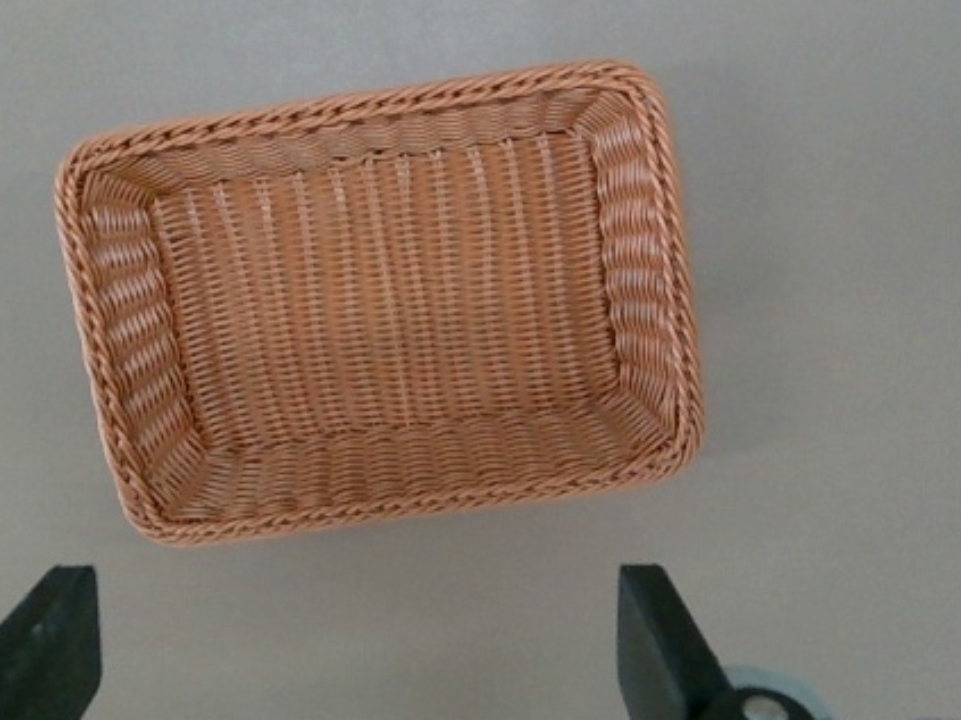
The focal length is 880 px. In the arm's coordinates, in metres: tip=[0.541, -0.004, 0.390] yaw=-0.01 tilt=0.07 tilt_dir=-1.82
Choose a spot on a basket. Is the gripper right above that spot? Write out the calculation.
Basket: at (648, 266)
Where the gripper would land: (411, 251)
Offset right in the picture ≈ 0.139 m
Offset up in the picture ≈ -0.006 m
Picture right, in the arm's axes = (cos(yaw), sin(yaw)) = (cos(-0.01), sin(-0.01)) = (1.000, -0.010)
Picture up, in the arm's axes = (-sin(yaw), cos(yaw)) = (0.010, 1.000)
Move = offset right × picture right + offset up × picture up = 0.139 × (1.000, -0.010) + (-0.006) × (0.010, 1.000) = (0.139, -0.007) m
Goal = tip + move = (0.541, -0.004) + (0.139, -0.007) = (0.680, -0.011) m
Length of the move = √(0.139² + (-0.007)²) = 0.139 m
Lined up (within 0.02 m)? 0.139 ≥ 0.02, so no
